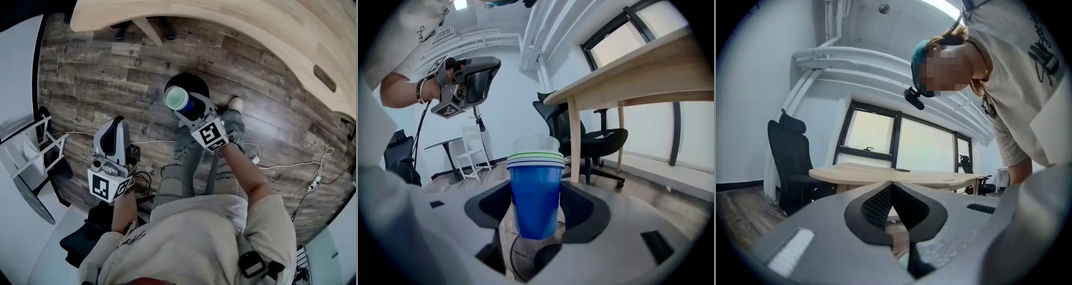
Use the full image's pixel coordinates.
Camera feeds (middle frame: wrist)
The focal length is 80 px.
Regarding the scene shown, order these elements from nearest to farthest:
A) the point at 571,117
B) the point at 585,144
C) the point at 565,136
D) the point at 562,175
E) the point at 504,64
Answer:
the point at 571,117, the point at 585,144, the point at 562,175, the point at 565,136, the point at 504,64

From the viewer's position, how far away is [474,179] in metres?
1.09

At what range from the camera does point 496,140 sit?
163.9 cm

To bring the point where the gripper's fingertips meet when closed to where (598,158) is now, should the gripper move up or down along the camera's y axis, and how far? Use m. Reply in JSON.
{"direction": "down", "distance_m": 0.101}

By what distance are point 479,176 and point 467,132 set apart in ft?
2.43

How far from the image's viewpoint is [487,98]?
1.46 m

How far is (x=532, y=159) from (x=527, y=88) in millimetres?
2019

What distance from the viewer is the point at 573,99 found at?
331 mm

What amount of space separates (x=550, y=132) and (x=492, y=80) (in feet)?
5.64

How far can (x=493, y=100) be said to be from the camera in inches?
59.41

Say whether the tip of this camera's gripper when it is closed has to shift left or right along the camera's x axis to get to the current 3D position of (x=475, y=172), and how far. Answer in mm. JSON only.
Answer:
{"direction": "left", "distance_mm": 905}

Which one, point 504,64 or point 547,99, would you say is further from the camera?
point 504,64

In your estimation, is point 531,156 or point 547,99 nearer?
point 531,156

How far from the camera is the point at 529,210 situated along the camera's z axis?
6.8cm

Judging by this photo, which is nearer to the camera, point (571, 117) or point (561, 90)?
point (561, 90)

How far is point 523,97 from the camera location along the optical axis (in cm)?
169.7

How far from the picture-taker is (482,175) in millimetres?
1199

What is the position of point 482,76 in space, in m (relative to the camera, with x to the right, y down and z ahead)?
(-0.133, -0.155, 0.154)

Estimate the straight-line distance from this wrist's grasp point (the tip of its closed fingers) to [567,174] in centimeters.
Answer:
76.9

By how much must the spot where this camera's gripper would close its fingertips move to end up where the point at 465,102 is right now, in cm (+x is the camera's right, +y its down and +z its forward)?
(-16.7, -14.4, 5.2)

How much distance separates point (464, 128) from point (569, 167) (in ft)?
5.14

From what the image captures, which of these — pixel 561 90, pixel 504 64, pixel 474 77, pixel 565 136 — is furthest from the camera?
pixel 504 64

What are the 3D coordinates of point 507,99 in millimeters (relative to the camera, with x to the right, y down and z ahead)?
(-600, -832, 1599)

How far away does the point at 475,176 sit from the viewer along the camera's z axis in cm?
105.0

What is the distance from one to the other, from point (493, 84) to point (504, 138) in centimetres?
116.5

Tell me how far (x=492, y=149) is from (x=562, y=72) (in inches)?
76.46

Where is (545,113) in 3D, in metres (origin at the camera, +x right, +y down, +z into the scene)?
(0.092, -0.284, 0.887)
